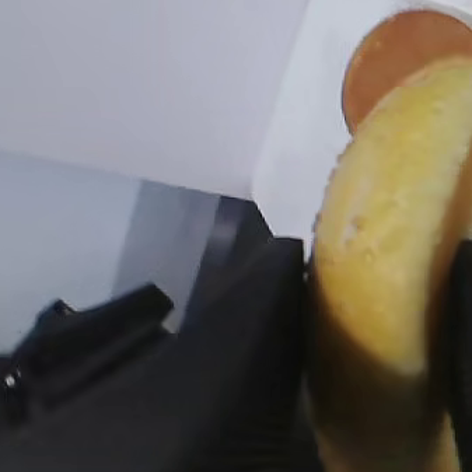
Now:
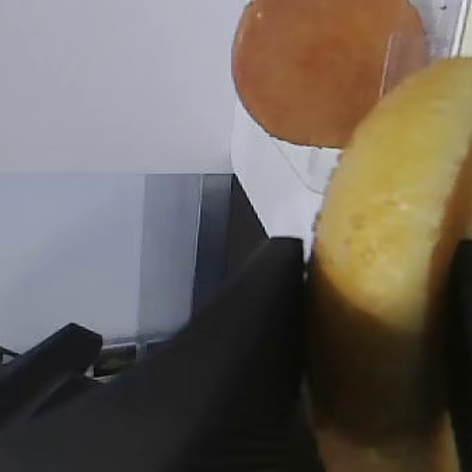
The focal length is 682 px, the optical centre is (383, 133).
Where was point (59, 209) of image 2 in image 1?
[56, 206]
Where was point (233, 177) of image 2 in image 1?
[250, 203]
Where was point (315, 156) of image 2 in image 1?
hidden
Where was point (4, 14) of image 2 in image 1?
[83, 11]
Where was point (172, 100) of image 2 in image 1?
[212, 117]
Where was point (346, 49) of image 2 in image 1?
hidden
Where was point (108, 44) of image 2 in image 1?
[168, 55]
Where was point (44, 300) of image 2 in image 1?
[18, 294]
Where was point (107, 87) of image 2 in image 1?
[156, 94]
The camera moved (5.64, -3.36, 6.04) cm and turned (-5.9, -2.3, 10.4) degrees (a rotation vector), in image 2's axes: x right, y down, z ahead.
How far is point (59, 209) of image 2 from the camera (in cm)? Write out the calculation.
In image 1: (56, 206)
Lens distortion: small
With the camera's turn undone = (56, 206) rotated by (5.9, 2.3, -10.4) degrees = (104, 189)
Disparity in x = 104 - 59 = 45 px
Pixels from centre = 104 - 383 = -279 px
Depth = (focal length * move right - pixels from centre * move ahead) / disparity = (682 * 5.64 - (-279) * 6.04) / 45 = (3846.48 - (-1685.16)) / 45 = 5531.64 / 45 = 122.9 cm
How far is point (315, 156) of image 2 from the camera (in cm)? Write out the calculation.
In image 1: hidden, so can't triangulate
Depth by eye: about 53.0 cm
